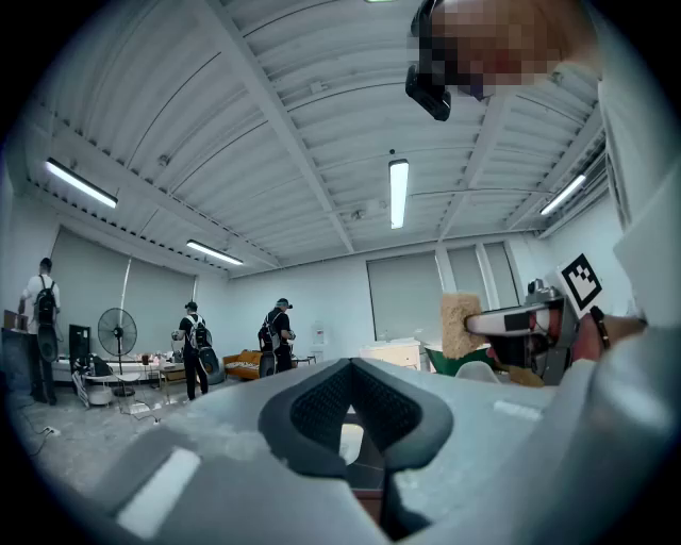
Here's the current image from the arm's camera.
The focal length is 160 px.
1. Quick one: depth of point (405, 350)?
About 2.24 meters.
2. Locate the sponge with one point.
(461, 325)
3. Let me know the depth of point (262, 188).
About 1.63 meters.
